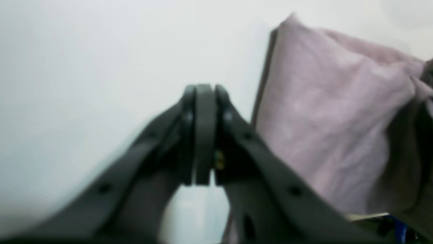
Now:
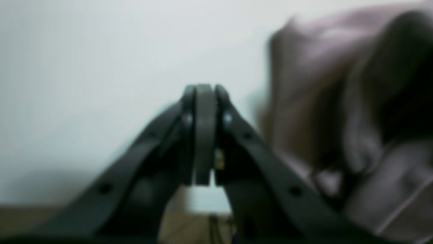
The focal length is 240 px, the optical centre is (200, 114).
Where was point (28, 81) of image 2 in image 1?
out of view
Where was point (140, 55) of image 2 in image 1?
[64, 105]
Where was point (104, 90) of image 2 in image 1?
[25, 146]
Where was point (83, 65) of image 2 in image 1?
out of view
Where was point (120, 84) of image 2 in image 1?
[44, 137]
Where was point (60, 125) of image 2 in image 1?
out of view
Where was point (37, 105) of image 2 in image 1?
out of view
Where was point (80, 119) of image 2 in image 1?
out of view
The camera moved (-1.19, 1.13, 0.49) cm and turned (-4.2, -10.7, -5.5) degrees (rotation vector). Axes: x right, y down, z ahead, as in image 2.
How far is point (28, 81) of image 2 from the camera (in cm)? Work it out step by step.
Same point in image 1: out of view, so can't triangulate
Depth by eye: about 10.9 cm
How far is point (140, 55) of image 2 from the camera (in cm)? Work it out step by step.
Same point in image 1: (64, 105)
Lens distortion: small
Without the rotation = (64, 105) rotated by (4.2, 10.7, 5.5) degrees = (120, 79)
Disparity in y = 79 - 55 = 24 px
Pixels from centre = 79 - 114 = -35 px
Depth = (focal length * move down - pixels from centre * move ahead) / disparity = (240 * 1.13 - (-35) * 0.49) / 24 = (271.2 - (-17.15)) / 24 = 288.35 / 24 = 12.0 cm
